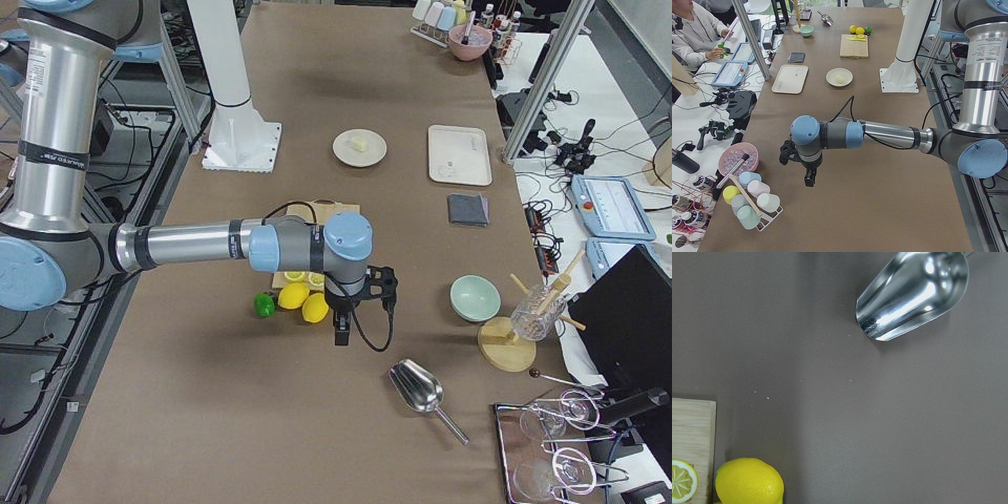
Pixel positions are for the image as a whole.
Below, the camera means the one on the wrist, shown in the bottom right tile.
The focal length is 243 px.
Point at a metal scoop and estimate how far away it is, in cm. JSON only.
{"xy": [913, 294], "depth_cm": 31.6}
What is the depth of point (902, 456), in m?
0.352
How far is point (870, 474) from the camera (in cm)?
35.1
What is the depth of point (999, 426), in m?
0.356
